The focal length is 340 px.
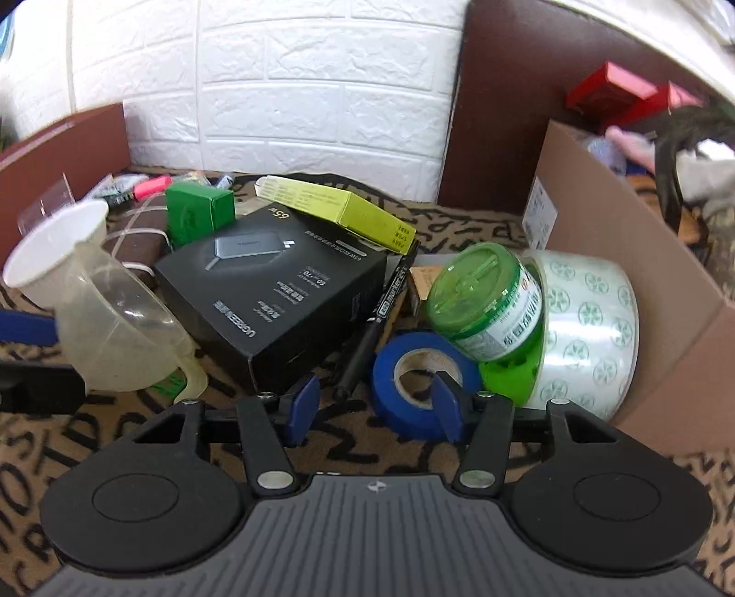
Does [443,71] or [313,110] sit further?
[313,110]

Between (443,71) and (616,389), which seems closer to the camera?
(616,389)

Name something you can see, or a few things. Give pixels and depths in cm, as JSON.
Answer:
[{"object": "black marker", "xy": [381, 312], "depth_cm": 19.3}, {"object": "green-lidded jar", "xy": [483, 299], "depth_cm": 12.3}, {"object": "white brick-pattern wall", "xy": [285, 83], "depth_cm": 32.8}, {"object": "green box", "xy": [198, 216], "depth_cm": 20.4}, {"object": "tan cloth", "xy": [368, 446], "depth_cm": 15.5}, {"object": "cardboard box", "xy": [643, 331], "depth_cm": 11.7}]

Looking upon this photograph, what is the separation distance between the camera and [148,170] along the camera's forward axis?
0.393m

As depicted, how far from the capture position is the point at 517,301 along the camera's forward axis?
0.119 metres

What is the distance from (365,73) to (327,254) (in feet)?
0.806

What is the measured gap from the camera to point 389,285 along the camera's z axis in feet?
0.687

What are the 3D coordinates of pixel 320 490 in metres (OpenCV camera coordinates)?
(-0.010, 0.035, 0.055)

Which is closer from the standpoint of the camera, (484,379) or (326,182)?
(484,379)

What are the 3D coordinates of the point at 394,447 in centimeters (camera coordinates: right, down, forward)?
(0.9, 7.2, 15.7)

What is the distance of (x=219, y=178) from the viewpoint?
340 millimetres

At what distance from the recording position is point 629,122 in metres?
0.192

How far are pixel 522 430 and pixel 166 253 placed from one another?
0.821 ft

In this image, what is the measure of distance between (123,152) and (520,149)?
536 mm

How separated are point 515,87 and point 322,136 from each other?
0.723 ft

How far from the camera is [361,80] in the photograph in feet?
1.033

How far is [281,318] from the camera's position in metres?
0.151

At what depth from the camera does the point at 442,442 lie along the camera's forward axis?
16.0cm
